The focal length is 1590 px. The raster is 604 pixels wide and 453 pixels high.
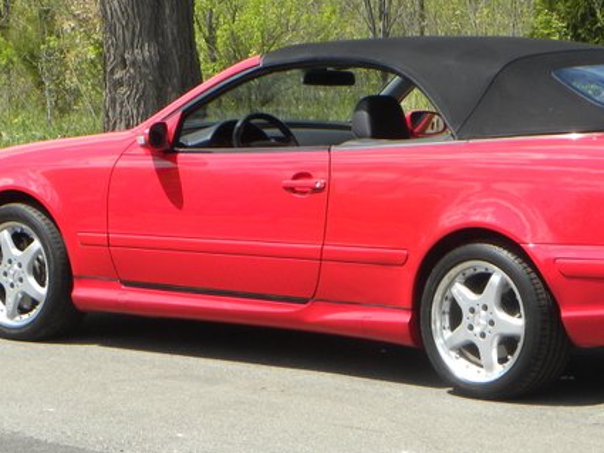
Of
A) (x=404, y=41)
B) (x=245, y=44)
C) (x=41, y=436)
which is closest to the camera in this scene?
(x=41, y=436)

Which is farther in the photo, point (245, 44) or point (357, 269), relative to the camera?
point (245, 44)

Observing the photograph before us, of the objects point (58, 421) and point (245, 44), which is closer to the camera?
point (58, 421)

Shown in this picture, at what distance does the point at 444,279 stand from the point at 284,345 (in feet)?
5.65

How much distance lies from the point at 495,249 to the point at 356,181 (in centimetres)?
81

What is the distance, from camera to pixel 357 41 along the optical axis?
7.39 metres

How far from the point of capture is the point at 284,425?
245 inches

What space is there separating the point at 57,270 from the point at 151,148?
87 centimetres

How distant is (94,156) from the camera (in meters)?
8.03

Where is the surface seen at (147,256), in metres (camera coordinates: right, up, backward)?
(-0.75, -0.14, -7.77)

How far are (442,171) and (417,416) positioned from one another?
1061 mm

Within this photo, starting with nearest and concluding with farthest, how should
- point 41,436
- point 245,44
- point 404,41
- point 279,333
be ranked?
point 41,436 → point 404,41 → point 279,333 → point 245,44

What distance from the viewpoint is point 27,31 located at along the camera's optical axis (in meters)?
31.8

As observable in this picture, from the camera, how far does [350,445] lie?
5861mm

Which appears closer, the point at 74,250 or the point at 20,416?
the point at 20,416

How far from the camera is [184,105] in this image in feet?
25.6

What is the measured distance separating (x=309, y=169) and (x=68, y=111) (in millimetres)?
23365

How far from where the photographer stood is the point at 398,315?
6.85 metres

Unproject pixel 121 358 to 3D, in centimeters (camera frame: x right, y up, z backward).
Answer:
(-88, -64, -784)

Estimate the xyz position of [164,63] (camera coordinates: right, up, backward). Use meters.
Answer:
(-1.18, 1.40, -13.66)

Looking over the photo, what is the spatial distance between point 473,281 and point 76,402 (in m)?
1.74

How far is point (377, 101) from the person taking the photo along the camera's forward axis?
285 inches

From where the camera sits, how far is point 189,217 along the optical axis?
759 centimetres
